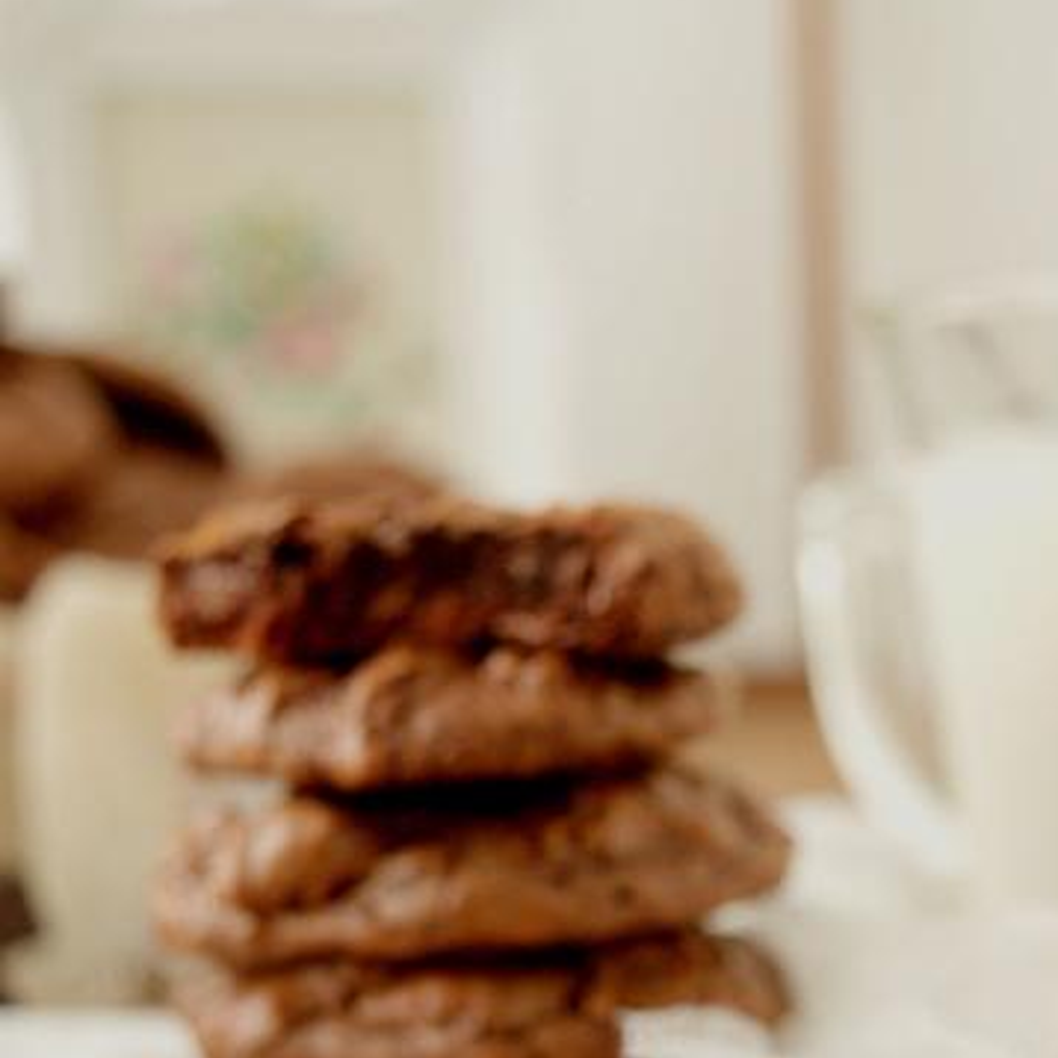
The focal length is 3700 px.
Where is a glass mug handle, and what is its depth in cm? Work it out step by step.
Pixel: (873, 660)
Opposite edges: (837, 471), (929, 879)
Apparent size = √((929 - 837)² + (879 - 471)²) = 418 px
Real size ≈ 6.1 cm
Distance = focal length × real size / apparent size = 3700 × 6.1 / 418 = 54.0 cm
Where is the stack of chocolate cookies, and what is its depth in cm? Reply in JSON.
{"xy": [453, 828], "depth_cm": 42.2}
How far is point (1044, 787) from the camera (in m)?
0.479
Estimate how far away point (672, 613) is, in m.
0.419
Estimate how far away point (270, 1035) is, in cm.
42.8
